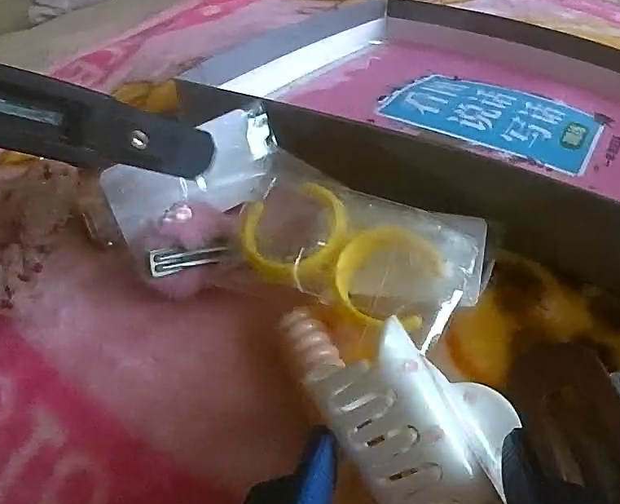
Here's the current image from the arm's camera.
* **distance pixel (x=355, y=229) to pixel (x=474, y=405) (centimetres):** 7.0
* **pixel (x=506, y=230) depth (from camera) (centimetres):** 18.1
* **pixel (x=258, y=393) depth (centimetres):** 15.7
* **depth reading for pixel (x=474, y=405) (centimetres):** 12.0
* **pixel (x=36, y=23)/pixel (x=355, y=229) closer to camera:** pixel (x=355, y=229)
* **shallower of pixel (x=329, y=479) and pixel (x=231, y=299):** pixel (x=329, y=479)
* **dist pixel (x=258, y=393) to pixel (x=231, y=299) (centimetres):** 4.3
